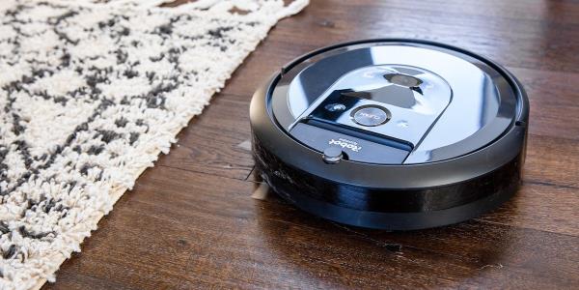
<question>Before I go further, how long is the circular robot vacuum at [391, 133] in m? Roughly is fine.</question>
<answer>about 0.3 m</answer>
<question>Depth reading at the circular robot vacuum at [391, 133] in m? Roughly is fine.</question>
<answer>about 1.2 m</answer>
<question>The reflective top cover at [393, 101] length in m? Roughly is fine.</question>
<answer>about 0.3 m</answer>
